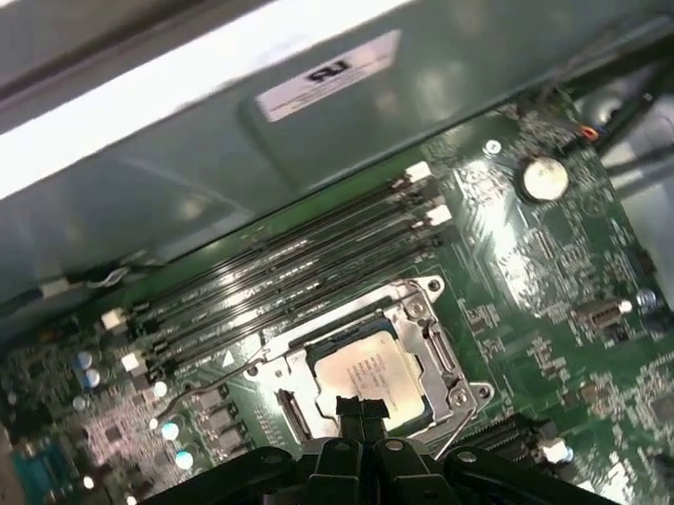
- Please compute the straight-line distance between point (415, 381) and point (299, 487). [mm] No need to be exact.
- 99 mm
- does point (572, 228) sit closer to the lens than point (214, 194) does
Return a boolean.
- false
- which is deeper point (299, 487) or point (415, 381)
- point (415, 381)
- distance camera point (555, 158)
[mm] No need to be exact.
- 196 mm
